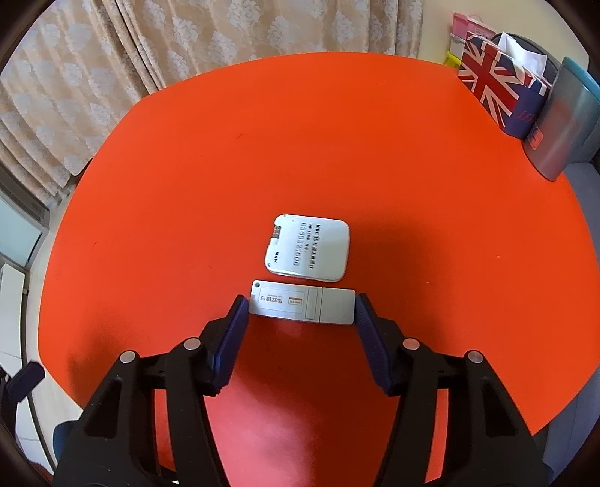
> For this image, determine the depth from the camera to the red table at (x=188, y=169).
7.6 inches
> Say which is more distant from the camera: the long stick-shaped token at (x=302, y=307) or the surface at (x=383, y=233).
the surface at (x=383, y=233)
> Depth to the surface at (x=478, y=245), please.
5.1 inches
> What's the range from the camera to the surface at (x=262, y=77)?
10.2 inches
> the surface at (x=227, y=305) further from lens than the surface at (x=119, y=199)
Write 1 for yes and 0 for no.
0
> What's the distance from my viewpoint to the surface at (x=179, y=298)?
5.5 inches
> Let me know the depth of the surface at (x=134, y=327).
5.2 inches
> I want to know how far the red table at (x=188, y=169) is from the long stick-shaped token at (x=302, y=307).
6.5 inches
